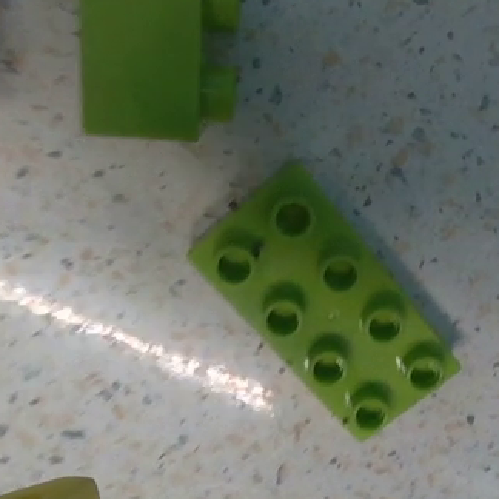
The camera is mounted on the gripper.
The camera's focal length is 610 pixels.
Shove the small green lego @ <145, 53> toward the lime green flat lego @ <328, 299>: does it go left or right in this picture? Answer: right
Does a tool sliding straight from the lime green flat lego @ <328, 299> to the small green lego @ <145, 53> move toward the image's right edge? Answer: no
